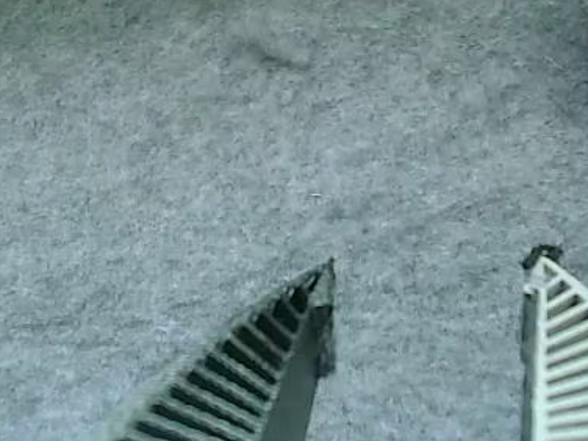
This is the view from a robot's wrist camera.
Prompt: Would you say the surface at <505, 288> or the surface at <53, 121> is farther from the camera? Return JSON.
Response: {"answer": "surface at <53, 121>"}

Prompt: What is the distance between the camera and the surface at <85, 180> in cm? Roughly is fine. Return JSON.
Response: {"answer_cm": 27}

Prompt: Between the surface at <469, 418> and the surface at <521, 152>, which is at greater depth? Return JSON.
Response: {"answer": "surface at <521, 152>"}

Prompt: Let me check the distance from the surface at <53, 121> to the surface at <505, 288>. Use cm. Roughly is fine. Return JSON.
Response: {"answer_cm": 19}

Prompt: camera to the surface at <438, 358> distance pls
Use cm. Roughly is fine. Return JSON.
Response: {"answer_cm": 21}

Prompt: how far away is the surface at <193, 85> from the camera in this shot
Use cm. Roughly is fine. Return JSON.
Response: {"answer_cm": 28}

